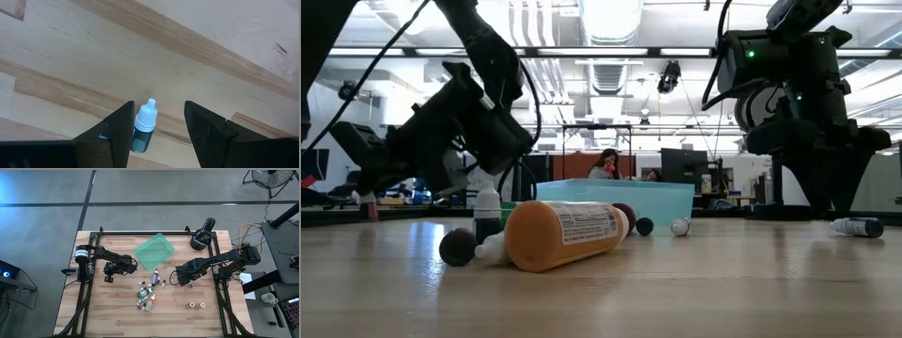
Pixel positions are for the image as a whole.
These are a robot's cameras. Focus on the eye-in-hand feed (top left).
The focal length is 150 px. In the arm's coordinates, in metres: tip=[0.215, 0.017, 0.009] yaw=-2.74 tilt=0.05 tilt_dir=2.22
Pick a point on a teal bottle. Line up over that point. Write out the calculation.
Teal bottle: pixel (141, 128)
Where the gripper would land: (160, 94)
Gap right in the image ≈ -0.016 m
Gap up in the image ≈ -0.020 m
Image right, in the arm's axes = (cos(yaw), sin(yaw)) = (cos(-2.74), sin(-2.74)) = (-0.920, -0.391)
Image up, in the arm's axes = (-sin(yaw), cos(yaw)) = (0.391, -0.920)
Move = gap right * image right + gap up * image up = -0.016 * (-0.920, -0.391) + (-0.020) * (0.391, -0.920) = (0.007, 0.025) m
Goal = tip + move = (0.215, 0.017) + (0.007, 0.025) = (0.222, 0.042) m
Length of the move = sqrt(0.007^2 + 0.025^2) = 0.026 m
Lined up already (within 0.02 m)? 0.026 >= 0.02, so no
